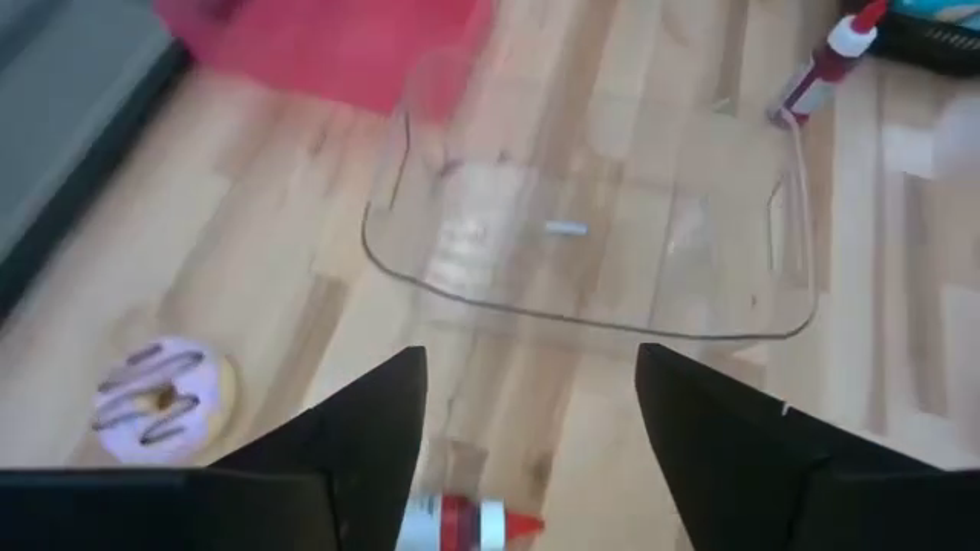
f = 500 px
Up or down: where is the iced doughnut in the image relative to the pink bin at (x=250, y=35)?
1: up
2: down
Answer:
2
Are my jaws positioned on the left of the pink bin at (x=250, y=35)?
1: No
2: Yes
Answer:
1
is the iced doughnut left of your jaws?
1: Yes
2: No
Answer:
1
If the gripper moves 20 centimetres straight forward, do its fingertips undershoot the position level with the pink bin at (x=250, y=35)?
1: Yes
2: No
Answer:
1
